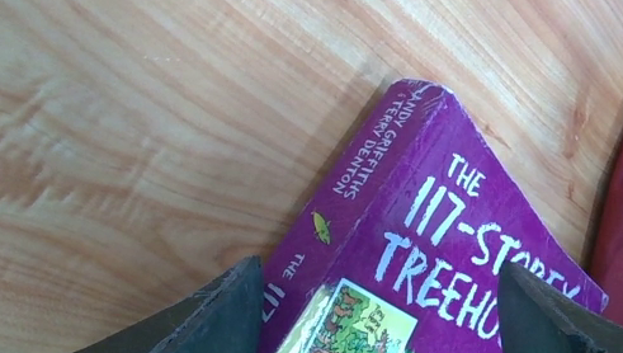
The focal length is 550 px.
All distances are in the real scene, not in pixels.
The distance separating the spot at pixel (66, 210) and the spot at pixel (336, 285) is roughly 2.7 inches.
The distance from the camera to the spot at pixel (146, 59) is 5.6 inches.
From where the picture was taken, the spot at pixel (372, 52) is about 7.1 inches away.
As for the spot at pixel (183, 352) and the spot at pixel (377, 352), the farther away is the spot at pixel (377, 352).
The depth at the spot at pixel (171, 149) is 5.8 inches.
From the lens, the spot at pixel (336, 285) is about 5.9 inches away.
The camera is separated from the spot at pixel (66, 210) by 5.4 inches.
